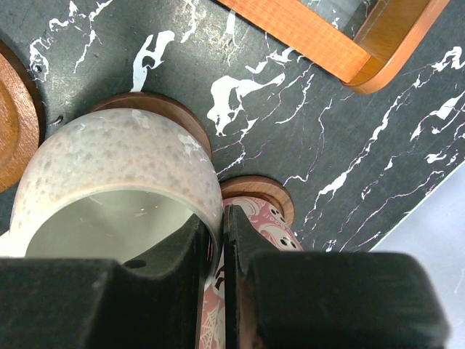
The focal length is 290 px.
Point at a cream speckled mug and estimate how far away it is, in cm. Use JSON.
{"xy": [118, 179], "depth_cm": 9.7}
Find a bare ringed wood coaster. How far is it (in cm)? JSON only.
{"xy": [22, 110], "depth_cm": 14.9}
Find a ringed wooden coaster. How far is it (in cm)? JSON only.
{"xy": [264, 188], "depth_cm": 22.1}
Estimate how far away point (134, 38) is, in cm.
15.4
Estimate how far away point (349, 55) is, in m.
0.163
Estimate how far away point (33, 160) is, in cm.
11.7
